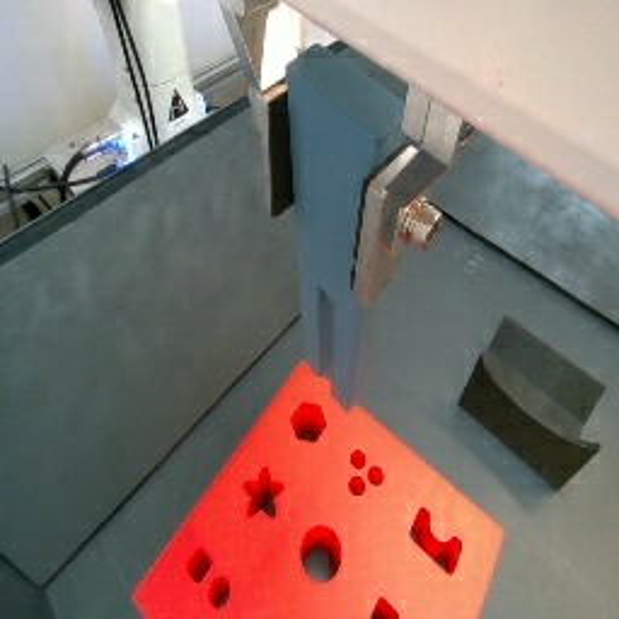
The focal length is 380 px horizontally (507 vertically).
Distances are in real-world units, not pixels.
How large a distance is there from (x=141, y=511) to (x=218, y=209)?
265 millimetres

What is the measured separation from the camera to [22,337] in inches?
13.74

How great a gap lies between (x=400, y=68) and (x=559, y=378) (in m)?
0.476

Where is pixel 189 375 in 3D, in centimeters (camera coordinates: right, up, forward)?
(-12.8, -5.5, 43.2)

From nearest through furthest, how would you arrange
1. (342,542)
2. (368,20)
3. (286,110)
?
1. (368,20)
2. (286,110)
3. (342,542)

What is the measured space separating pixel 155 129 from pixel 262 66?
521mm

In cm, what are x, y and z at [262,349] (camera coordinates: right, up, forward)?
(-5.1, -3.6, 48.4)

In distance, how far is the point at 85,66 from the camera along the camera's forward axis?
0.752 meters

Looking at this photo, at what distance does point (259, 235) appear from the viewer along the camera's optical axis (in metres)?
0.482

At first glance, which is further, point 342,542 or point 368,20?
point 342,542

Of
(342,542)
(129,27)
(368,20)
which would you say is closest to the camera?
(368,20)

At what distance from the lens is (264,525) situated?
33.7 centimetres

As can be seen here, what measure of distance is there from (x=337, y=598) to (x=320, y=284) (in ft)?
0.742

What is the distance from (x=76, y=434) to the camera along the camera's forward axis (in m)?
0.369

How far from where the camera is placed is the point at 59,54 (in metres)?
0.712

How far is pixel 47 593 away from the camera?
13.90 inches

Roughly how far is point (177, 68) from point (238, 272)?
27.1 centimetres

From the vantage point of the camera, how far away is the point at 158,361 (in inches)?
16.27

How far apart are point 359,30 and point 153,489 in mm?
409

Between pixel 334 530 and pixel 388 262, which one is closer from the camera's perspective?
pixel 388 262

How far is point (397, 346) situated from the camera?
49.5cm

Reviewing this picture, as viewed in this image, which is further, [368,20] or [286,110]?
[286,110]

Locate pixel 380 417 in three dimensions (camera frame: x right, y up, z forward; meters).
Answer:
(0.092, -0.093, 0.445)
